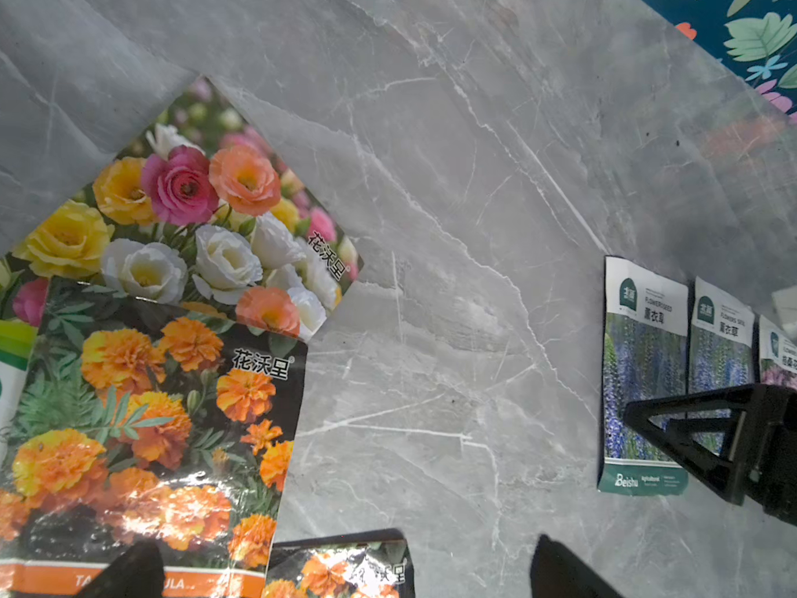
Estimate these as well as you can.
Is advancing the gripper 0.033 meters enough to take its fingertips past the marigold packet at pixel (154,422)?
nope
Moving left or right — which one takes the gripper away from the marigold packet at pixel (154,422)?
right
